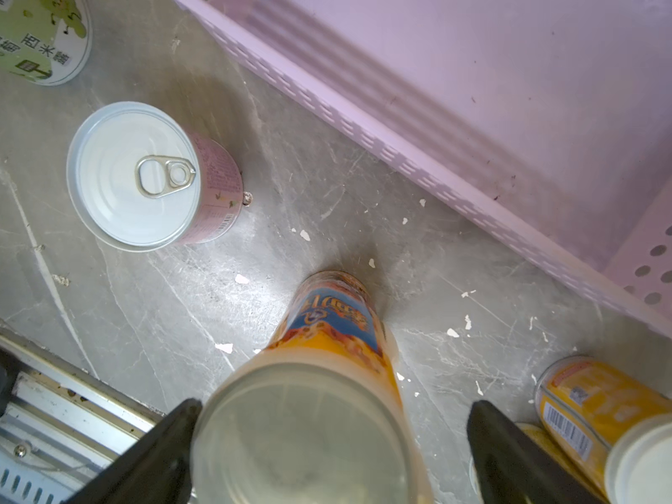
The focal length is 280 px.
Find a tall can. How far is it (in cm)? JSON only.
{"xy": [153, 179], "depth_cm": 15.9}
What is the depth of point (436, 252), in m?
0.213
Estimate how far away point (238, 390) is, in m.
0.081
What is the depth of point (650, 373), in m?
0.216
